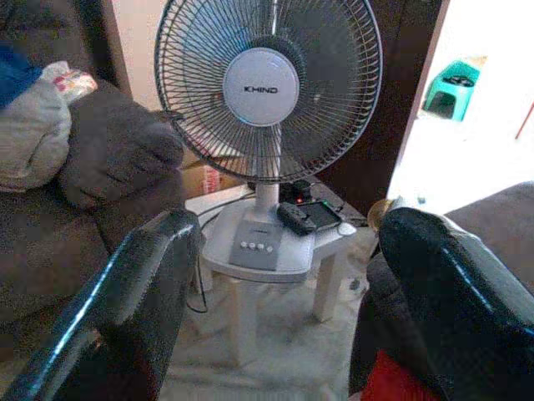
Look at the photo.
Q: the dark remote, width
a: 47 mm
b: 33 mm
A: a
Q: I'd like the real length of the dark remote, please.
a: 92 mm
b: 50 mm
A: a
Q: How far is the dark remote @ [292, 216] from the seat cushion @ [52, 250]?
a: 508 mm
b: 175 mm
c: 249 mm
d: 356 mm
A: a
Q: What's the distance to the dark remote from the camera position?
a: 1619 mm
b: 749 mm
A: b
